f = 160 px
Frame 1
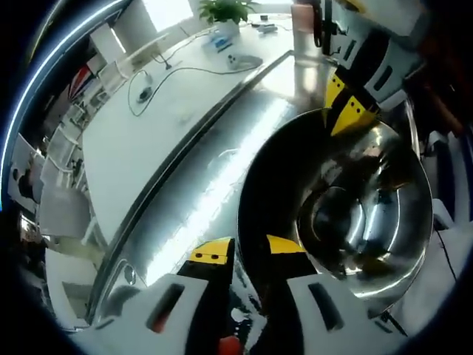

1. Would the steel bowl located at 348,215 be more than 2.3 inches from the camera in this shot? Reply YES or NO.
YES
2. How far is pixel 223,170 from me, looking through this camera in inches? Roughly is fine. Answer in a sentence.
The camera sees pixel 223,170 at a depth of 9 inches.
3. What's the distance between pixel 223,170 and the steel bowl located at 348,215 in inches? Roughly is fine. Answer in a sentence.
The real-world distance between pixel 223,170 and the steel bowl located at 348,215 is approximately 7 inches.
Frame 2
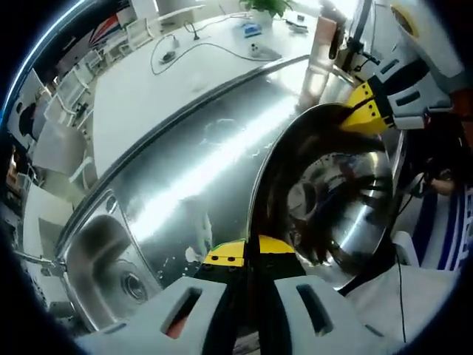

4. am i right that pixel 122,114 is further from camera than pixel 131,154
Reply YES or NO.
YES
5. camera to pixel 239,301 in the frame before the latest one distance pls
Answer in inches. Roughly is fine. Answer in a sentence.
The depth of pixel 239,301 in the frame before the latest one is 6 inches.
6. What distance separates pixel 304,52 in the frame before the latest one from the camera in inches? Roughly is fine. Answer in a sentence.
The distance from the camera to pixel 304,52 in the frame before the latest one is 11 inches.
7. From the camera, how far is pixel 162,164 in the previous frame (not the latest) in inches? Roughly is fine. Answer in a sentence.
The camera sees pixel 162,164 in the previous frame (not the latest) at a depth of 10 inches.
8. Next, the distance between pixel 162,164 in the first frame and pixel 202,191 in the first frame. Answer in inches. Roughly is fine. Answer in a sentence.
Between pixel 162,164 in the first frame and pixel 202,191 in the first frame, the distance is 4 inches.
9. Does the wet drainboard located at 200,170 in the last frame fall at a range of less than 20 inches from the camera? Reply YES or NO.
YES
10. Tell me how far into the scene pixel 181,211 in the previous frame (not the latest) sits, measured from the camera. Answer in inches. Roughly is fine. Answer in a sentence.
The distance between the lens and pixel 181,211 in the previous frame (not the latest) is 8 inches.
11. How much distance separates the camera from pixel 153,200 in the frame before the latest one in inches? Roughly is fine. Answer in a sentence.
The range from the camera to pixel 153,200 in the frame before the latest one is 9 inches.
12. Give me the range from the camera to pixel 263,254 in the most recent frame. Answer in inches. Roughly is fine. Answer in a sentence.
From where the picture was taken, pixel 263,254 in the most recent frame is about 3 inches away.
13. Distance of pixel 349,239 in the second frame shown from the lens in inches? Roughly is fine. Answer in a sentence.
The image puts pixel 349,239 in the second frame shown at a depth of 6 inches.
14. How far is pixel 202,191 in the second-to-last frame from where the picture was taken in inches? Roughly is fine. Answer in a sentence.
Looking through the camera, pixel 202,191 in the second-to-last frame is about 9 inches away.
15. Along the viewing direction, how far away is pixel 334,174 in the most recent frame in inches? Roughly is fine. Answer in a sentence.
Pixel 334,174 in the most recent frame appears at a camera distance of 6 inches.
